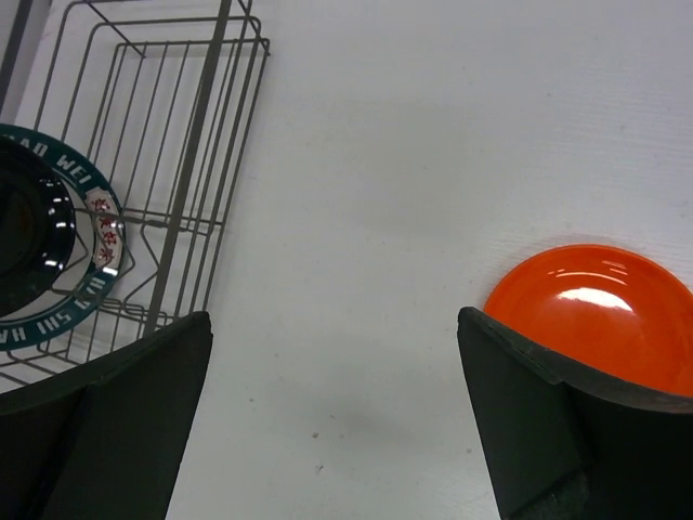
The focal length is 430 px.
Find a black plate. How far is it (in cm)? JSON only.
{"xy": [37, 210], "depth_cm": 35.7}
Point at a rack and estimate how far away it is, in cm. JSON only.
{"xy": [153, 103], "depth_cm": 48.9}
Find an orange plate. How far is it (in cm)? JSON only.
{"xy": [598, 303], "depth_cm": 31.1}
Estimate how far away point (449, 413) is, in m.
0.338
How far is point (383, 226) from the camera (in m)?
0.378
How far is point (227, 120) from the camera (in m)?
0.451
